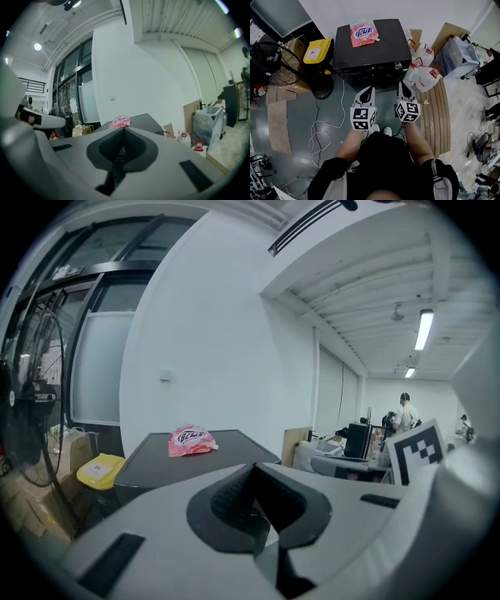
Q: At what distance from the camera does the bag @ (192, 439) appear, in m? Roughly is fine. Reply in plain English.
A: I'd estimate 0.50 m.
Q: How far does the camera sit from the spot at (252, 419), in m? Roughly is fine. Reply in plain English.
A: Approximately 1.23 m.
Q: At what distance from the camera does the spot at (149, 454) appear, in m? Roughly is fine. Reply in plain English.
A: I'd estimate 0.38 m.
Q: Give me the direct distance from the spot at (196, 365) to the bag @ (192, 439). (Unit: m) Roughly is fine. Reply in plain English.
A: About 0.68 m apart.
Q: What's the z-distance of the spot at (307, 425) from the camera, in m? Roughly is fine. Reply in plain English.
A: That's 1.72 m.
Q: Work out how far the spot at (159, 389) is from the camera's viewpoint. (Unit: m) Roughly is fine. Reply in plain English.
A: It's about 0.81 m away.
Q: How far is the spot at (252, 419) located from the spot at (159, 389), in m? Roughly is fine. Reply in plain English.
A: Straight line: 0.90 m.
Q: From the spot at (149, 454), how far is the spot at (274, 415), in m? Roughly is fine. Reply in plain English.
A: Around 1.23 m, point to point.
